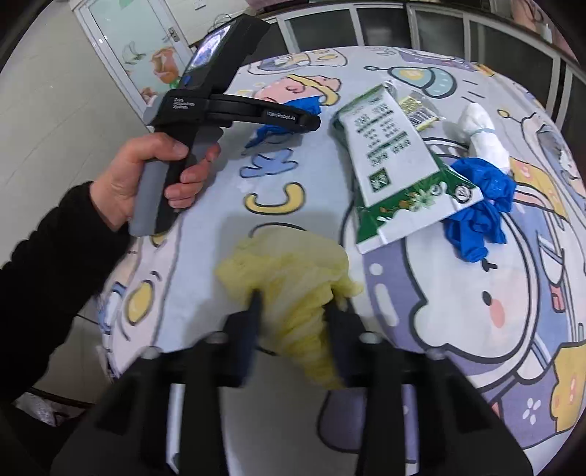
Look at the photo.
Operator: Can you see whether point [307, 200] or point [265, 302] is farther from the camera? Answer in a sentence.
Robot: For point [307, 200] versus point [265, 302], the deeper object is point [307, 200].
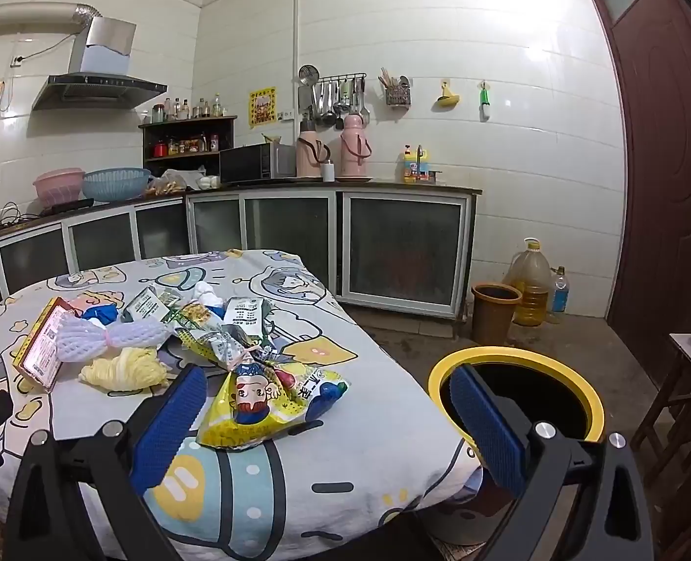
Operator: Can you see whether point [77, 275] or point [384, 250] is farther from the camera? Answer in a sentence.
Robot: For point [77, 275] versus point [384, 250], the deeper object is point [384, 250].
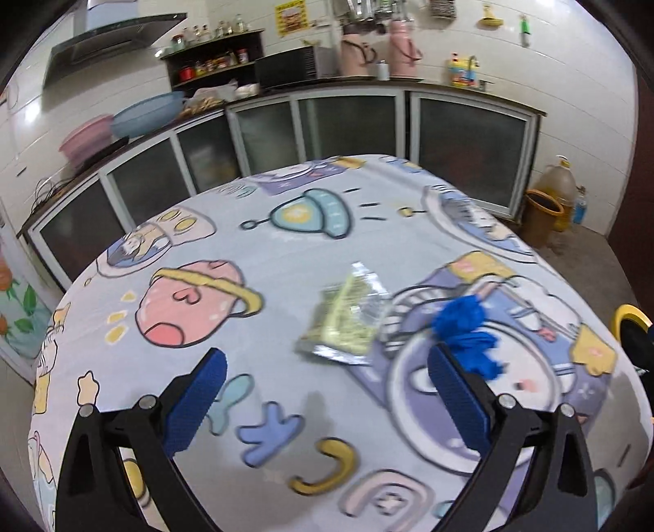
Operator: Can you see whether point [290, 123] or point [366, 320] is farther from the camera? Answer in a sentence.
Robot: For point [290, 123] versus point [366, 320], the deeper object is point [290, 123].
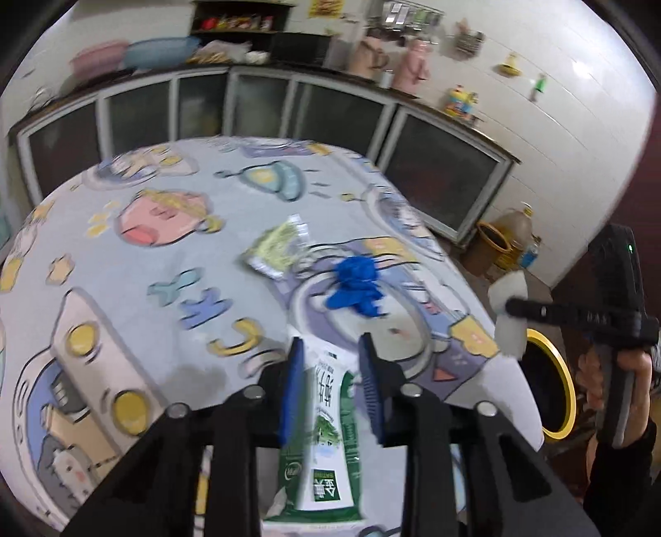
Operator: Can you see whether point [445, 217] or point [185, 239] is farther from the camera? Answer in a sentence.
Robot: For point [445, 217] versus point [185, 239], the deeper object is point [445, 217].
